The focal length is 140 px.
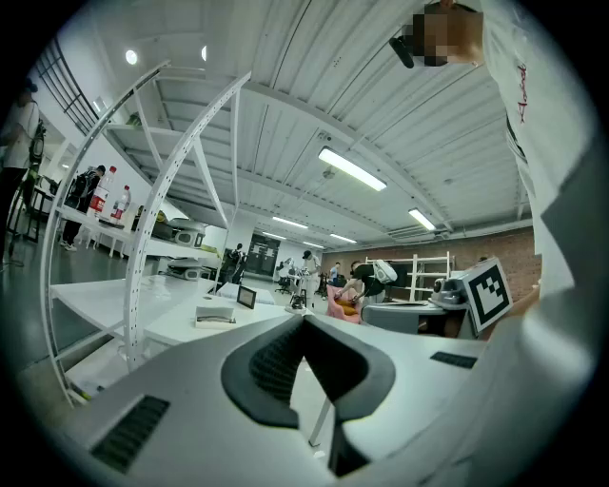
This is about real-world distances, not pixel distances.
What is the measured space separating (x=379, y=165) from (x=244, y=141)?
217.1 centimetres

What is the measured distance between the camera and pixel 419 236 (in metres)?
3.719

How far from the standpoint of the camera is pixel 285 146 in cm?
207.6

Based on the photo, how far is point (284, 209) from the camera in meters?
4.504

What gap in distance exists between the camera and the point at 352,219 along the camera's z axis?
379.4 cm

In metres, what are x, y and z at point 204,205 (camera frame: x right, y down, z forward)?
(-0.913, -0.327, 1.159)

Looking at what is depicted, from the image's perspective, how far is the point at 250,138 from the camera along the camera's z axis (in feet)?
6.415

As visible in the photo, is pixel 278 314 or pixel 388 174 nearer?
pixel 278 314

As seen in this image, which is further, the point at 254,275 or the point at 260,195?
the point at 254,275

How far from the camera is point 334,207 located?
11.763 feet

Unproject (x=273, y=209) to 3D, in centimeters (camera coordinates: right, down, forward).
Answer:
(-97.2, -104.9, 467.0)

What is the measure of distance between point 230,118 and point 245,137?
5.413 feet

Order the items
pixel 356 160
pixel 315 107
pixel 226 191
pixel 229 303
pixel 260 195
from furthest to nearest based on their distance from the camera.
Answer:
pixel 260 195 > pixel 356 160 > pixel 226 191 > pixel 315 107 > pixel 229 303

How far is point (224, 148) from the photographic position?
3.116 ft

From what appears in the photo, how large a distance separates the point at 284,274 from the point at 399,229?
463.3 cm

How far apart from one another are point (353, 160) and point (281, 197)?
7.194 feet

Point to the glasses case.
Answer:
(214, 315)

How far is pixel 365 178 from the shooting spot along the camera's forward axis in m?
1.915
